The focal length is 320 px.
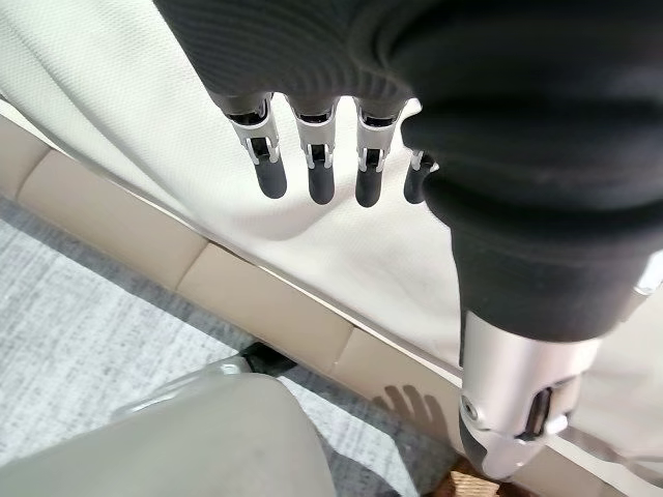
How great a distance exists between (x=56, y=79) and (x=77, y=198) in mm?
152

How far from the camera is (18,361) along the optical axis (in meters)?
0.55

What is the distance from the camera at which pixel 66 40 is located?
0.945 ft

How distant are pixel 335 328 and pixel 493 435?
358 mm

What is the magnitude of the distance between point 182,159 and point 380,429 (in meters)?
0.60

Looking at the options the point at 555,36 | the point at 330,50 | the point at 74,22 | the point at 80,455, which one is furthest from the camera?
the point at 74,22

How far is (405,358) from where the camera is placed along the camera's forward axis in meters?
0.44

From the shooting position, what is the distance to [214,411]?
152 mm

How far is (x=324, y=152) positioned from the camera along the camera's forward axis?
158mm

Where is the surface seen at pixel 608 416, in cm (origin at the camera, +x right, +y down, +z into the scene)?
(31.7, 17.7, 38.1)

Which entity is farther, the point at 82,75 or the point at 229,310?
the point at 229,310

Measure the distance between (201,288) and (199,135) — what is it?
202 mm

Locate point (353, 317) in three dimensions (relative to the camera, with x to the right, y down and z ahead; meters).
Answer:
(0.020, 0.068, 0.431)

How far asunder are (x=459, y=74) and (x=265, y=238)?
0.34 metres

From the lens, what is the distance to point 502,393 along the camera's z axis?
0.260ft

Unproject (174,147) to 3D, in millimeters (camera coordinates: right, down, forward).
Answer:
(-162, -118, 322)

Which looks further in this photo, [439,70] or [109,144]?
[109,144]

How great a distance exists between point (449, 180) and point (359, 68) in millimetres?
32

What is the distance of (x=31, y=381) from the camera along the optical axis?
54.5cm

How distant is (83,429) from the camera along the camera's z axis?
0.54m

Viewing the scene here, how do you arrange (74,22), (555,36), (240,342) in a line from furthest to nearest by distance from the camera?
(240,342)
(74,22)
(555,36)

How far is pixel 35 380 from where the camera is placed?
54.7 centimetres

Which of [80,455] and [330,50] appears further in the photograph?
[80,455]
